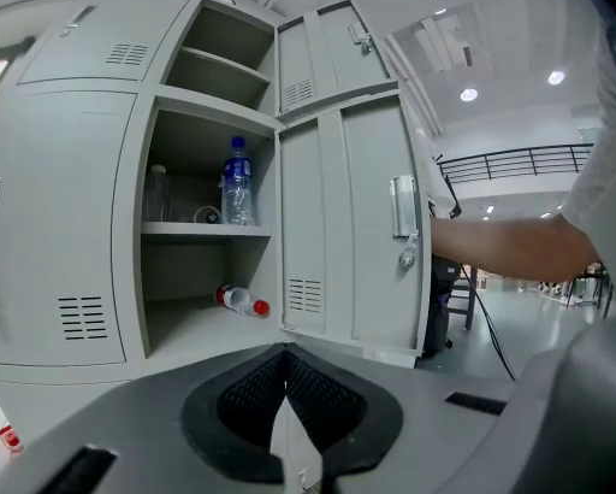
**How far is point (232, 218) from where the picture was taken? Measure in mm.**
386 mm

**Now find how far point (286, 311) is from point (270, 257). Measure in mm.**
129 mm

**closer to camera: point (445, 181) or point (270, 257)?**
Point (270, 257)

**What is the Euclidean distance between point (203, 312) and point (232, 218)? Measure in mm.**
256 mm

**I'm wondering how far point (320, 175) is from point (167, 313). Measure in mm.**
486 mm

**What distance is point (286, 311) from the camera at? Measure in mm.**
356 mm

